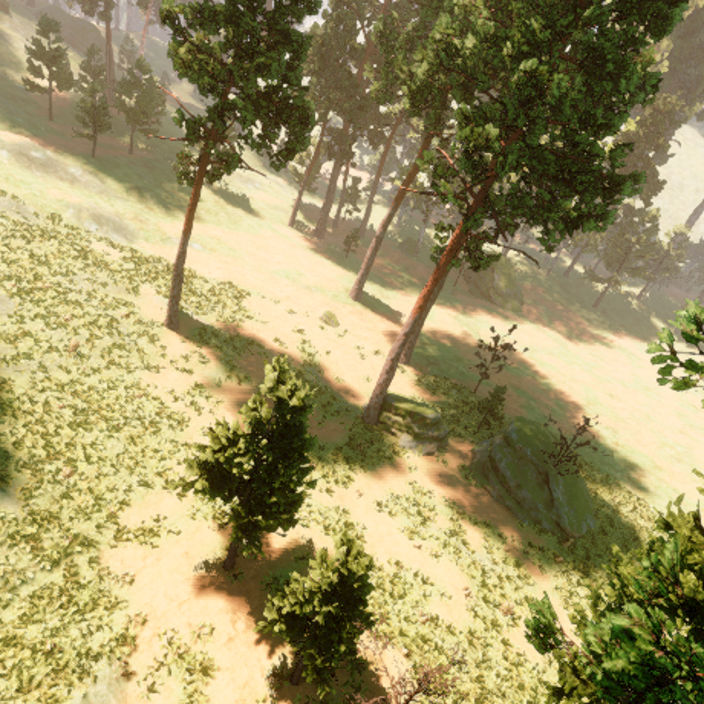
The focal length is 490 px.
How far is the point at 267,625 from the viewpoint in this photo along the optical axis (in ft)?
45.5

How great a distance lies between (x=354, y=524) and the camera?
908 inches

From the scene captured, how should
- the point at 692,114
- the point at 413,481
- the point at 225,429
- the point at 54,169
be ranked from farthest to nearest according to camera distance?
the point at 692,114 → the point at 54,169 → the point at 413,481 → the point at 225,429

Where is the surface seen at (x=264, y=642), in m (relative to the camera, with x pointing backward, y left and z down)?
(-16.18, 2.98, 9.74)

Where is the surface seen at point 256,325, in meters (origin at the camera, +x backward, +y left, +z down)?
(-35.34, 7.02, -1.94)

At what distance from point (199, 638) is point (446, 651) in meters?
9.04

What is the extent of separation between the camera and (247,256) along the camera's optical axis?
44.1 meters

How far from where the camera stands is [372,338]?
41252 mm

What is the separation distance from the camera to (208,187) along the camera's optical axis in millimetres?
53145

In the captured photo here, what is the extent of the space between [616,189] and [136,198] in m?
37.4

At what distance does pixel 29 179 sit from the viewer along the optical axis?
3462 cm

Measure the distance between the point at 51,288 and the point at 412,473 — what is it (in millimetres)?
22843

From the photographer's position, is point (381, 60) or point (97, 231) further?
point (381, 60)

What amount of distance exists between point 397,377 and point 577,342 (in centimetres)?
3162

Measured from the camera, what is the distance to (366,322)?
4344 cm

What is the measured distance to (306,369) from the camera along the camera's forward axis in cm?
3287

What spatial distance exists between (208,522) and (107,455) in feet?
17.3

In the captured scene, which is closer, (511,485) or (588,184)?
(588,184)

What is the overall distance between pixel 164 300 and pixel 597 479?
31523mm

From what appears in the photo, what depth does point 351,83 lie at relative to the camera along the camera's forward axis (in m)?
48.5

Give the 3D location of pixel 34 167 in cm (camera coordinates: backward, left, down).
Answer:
(-3653, 2441, -1414)

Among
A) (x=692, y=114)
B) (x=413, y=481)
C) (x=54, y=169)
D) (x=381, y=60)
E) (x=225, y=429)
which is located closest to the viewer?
(x=225, y=429)

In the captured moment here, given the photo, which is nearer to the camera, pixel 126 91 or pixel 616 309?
pixel 126 91
